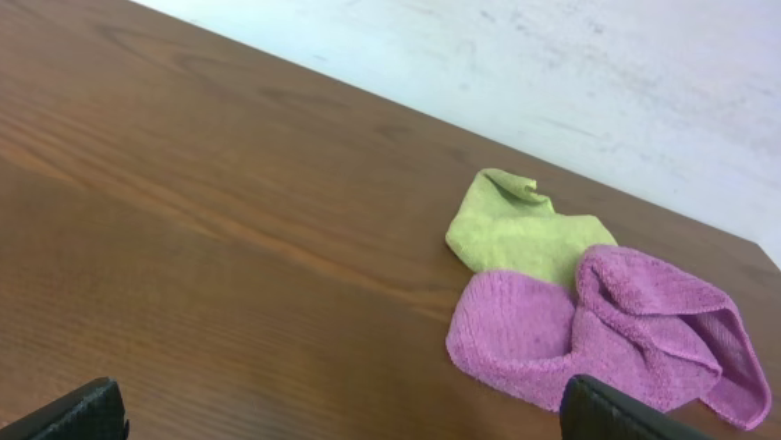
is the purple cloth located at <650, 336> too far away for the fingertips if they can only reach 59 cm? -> No
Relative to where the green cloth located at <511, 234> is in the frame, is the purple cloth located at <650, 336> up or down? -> down
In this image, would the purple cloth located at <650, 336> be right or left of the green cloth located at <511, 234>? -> right
